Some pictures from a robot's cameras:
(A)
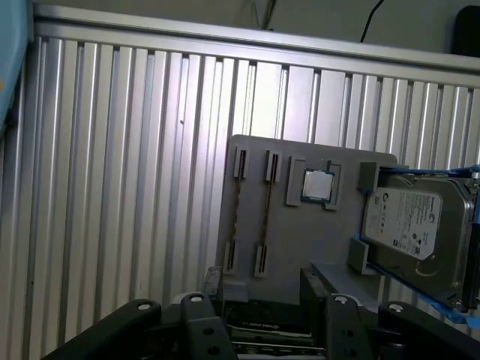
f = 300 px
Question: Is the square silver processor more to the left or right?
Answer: Right.

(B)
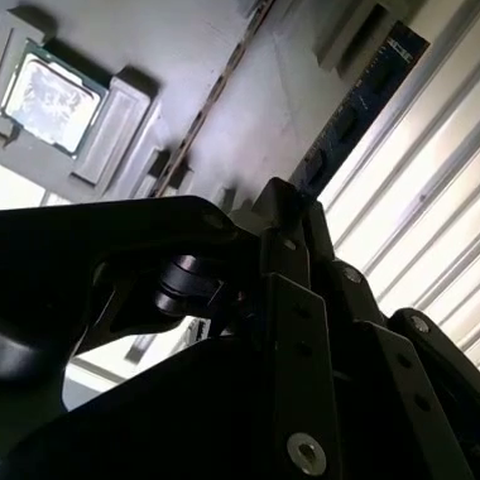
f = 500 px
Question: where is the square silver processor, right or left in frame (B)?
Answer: Left.

